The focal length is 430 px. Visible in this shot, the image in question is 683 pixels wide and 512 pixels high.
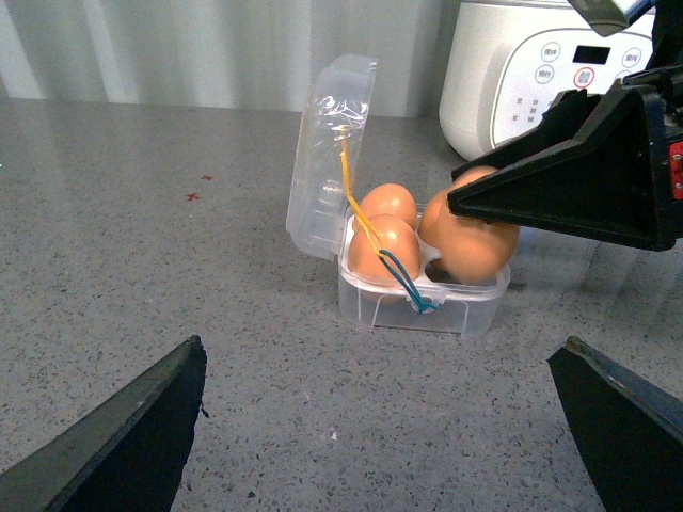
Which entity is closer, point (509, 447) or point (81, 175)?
point (509, 447)

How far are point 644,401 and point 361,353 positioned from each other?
16.6cm

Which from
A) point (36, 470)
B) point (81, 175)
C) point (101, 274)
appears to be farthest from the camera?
point (81, 175)

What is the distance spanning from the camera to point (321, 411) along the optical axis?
0.660ft

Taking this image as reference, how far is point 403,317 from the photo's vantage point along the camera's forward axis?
0.243m

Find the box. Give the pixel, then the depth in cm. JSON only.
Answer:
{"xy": [374, 306], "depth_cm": 23.9}

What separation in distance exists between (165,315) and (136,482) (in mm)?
193

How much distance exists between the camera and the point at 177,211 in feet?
1.200

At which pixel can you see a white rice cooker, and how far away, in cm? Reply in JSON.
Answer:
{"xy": [534, 76], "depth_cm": 39.3}

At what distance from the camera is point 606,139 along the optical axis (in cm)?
16.3

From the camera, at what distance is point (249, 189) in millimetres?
412

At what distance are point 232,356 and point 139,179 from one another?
0.274 metres

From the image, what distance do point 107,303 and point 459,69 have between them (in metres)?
0.416

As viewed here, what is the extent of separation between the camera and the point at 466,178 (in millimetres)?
221

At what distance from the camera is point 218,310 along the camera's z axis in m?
0.257

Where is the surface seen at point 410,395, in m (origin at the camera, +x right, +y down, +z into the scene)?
(0.035, 0.066, 0.212)

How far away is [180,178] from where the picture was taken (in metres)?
0.428

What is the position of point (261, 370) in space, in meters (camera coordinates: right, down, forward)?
(-0.041, 0.056, 0.220)

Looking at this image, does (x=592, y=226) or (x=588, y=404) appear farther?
(x=592, y=226)
